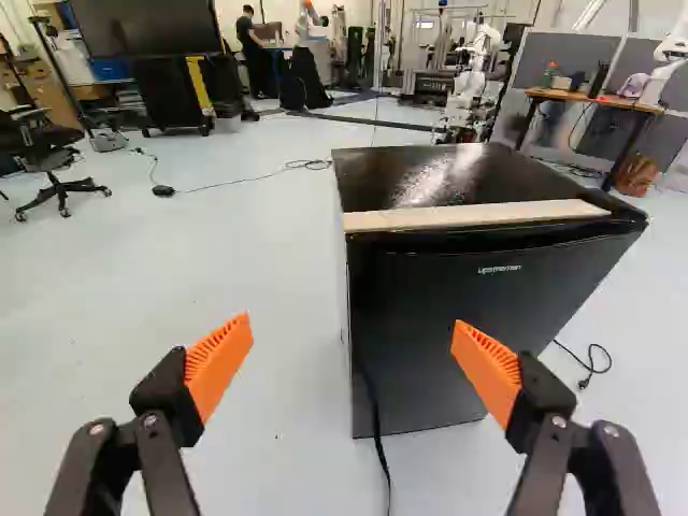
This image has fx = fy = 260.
Query: Estimate the distance between the camera and the surface at (328, 281).
Result: 1399 millimetres, roughly.
Query: Determine the additional camera distance of the surface at (575, 114) over the surface at (291, 326).
Result: Around 1465 millimetres, I think.
Query: How far off is the surface at (221, 413) from whoever took this picture?
Result: It's about 875 millimetres away.
Query: Taking the surface at (203, 344) as the reference, how far behind it is the surface at (650, 261) in depth?
Result: 1459 millimetres behind.
Query: how far the surface at (650, 261) from the surface at (203, 344)
Result: The distance is about 2472 millimetres.
Query: Is the surface at (407, 175) more than 700 millimetres from where the picture was taken? Return a boolean.
Result: false
